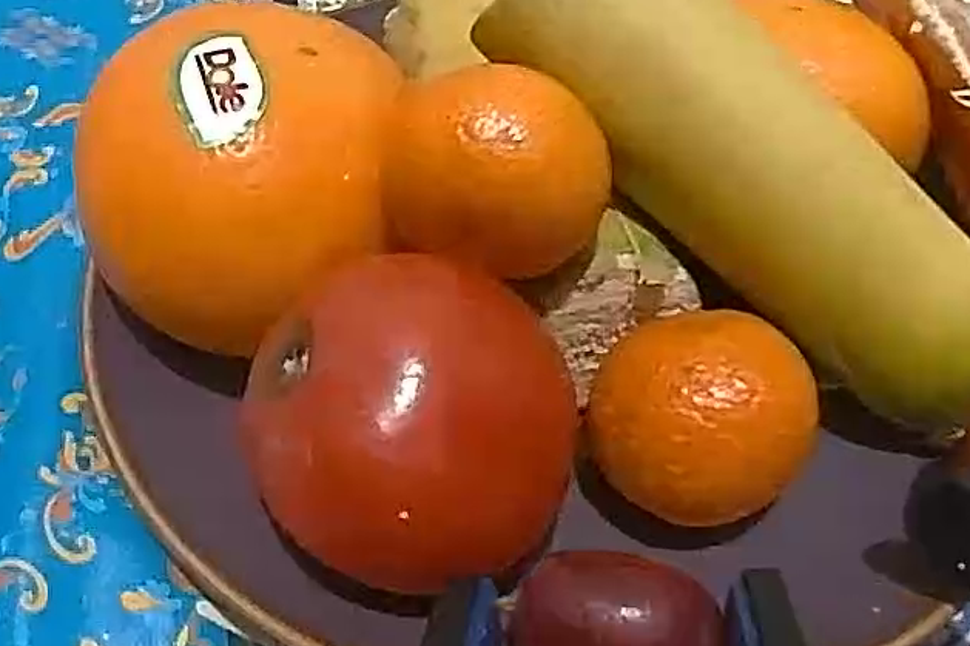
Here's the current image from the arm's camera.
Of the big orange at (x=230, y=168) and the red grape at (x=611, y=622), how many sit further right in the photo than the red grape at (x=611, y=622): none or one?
none
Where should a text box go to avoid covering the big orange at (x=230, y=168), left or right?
right
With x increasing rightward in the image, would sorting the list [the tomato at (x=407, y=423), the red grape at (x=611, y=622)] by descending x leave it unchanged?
no
